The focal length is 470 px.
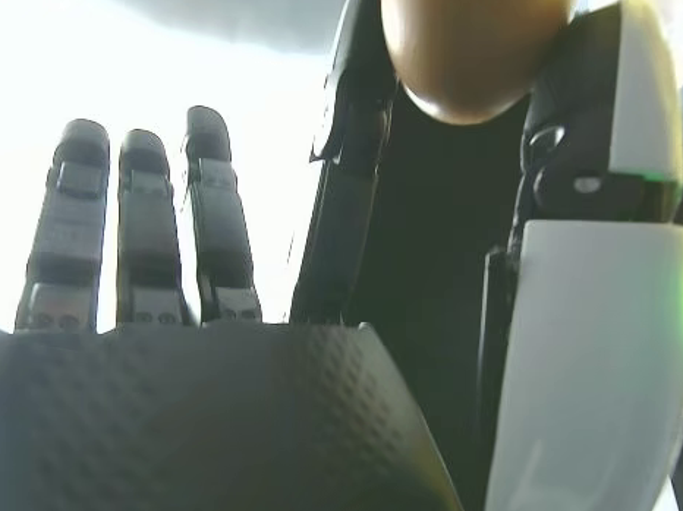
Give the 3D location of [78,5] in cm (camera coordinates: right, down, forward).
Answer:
(-15.3, -14.6, 26.6)

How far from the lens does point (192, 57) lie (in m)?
0.322

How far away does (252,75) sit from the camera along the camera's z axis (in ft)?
1.169

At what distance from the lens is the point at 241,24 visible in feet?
1.110

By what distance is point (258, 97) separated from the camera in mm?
364

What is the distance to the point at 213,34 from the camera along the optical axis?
0.327 metres

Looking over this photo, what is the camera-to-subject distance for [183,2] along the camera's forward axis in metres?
0.307

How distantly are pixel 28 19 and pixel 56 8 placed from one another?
1.7 cm

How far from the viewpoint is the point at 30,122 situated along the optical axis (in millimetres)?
264

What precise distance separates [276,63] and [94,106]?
143 mm

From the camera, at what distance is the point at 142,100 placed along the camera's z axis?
1.007 ft

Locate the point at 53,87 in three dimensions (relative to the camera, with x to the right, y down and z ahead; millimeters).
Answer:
(-171, -100, 268)

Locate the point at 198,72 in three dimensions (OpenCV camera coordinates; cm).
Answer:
(-10.0, -12.8, 32.7)

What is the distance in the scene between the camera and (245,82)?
354 mm
